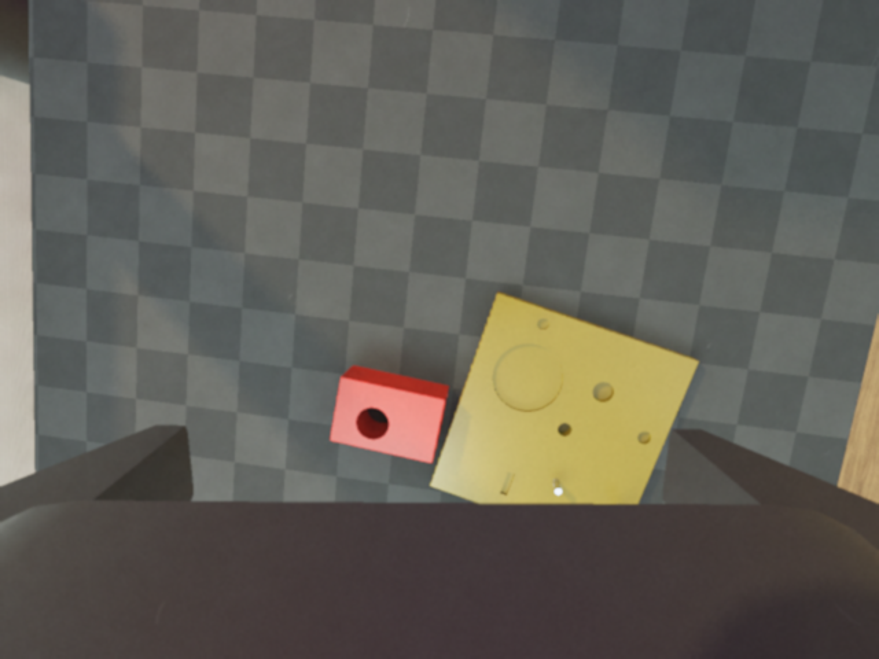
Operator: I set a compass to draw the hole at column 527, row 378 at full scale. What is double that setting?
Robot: 2 inches.
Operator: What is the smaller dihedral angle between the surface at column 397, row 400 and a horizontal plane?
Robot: 0 degrees.
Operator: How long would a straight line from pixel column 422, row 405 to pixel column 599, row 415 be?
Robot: 5 inches.
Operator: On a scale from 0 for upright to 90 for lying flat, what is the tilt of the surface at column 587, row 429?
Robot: 90 degrees.
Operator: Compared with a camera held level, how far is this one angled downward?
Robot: 79 degrees.
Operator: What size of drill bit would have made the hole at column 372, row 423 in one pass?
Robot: 1 inch.
